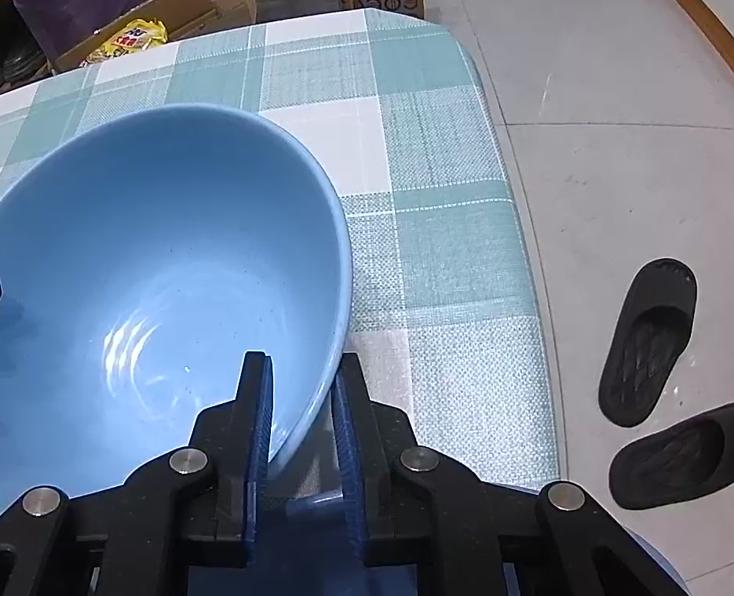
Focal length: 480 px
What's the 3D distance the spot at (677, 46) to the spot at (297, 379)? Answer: 130.2 centimeters
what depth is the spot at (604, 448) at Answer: 59.3 centimeters
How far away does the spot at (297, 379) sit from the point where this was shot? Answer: 17.3 centimeters
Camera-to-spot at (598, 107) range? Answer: 85.0 centimeters
